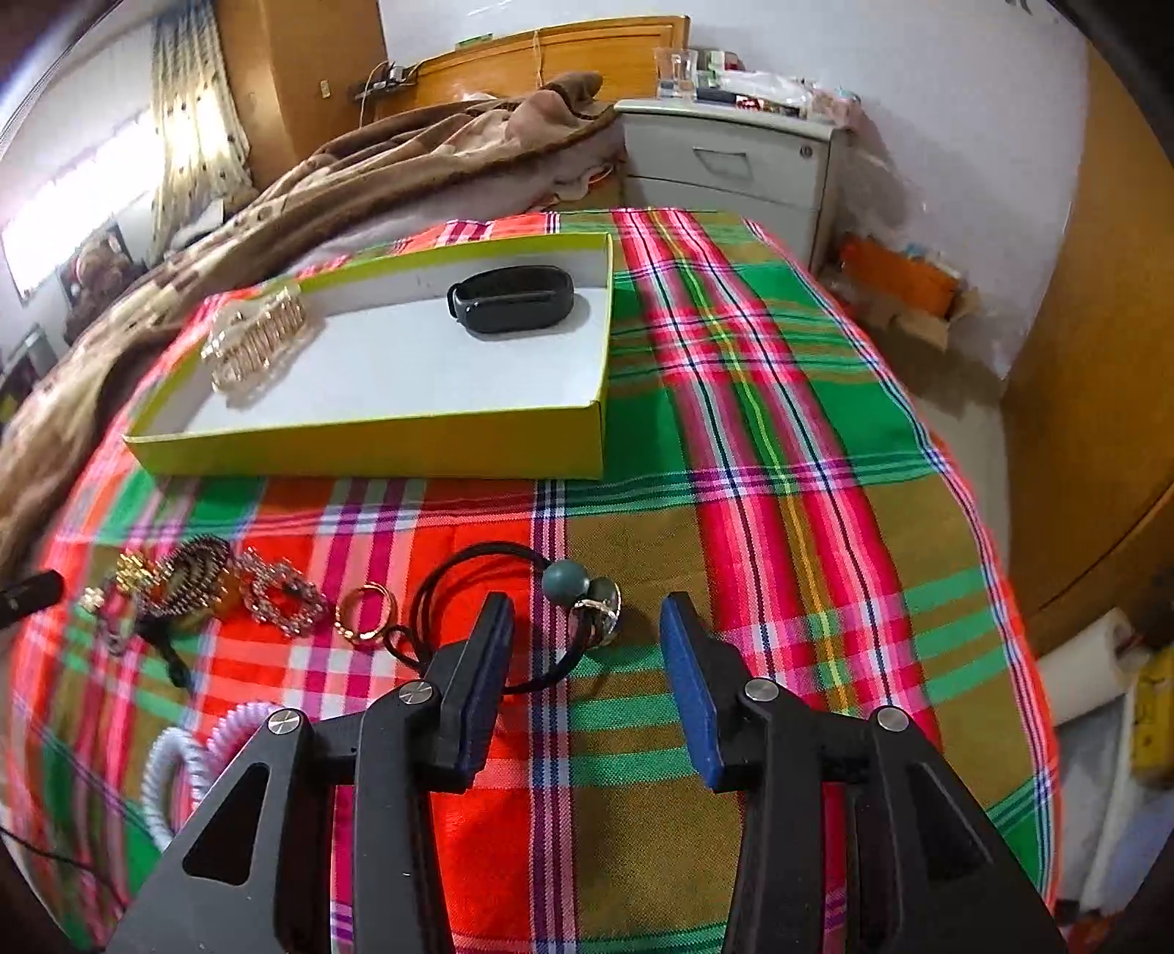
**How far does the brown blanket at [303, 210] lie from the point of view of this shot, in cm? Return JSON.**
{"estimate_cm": 46}

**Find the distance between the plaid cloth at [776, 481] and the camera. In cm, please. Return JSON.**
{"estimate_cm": 15}

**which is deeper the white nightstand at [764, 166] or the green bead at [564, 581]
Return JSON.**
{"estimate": "white nightstand"}

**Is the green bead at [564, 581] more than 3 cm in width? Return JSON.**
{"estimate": false}

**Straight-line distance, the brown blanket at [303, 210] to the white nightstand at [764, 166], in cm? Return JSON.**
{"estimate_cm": 74}

